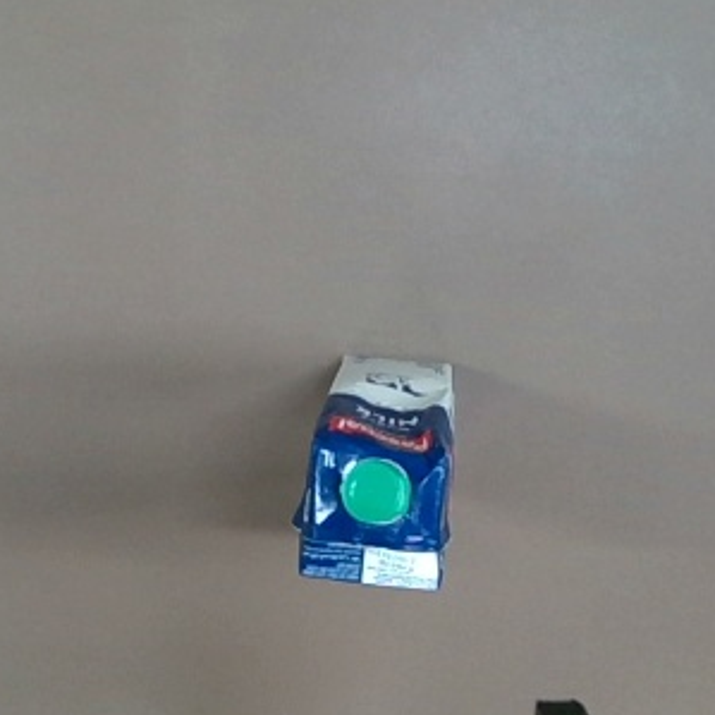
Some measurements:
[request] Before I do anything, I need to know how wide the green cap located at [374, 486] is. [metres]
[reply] about 0.034 m
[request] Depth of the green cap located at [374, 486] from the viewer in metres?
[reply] about 0.456 m
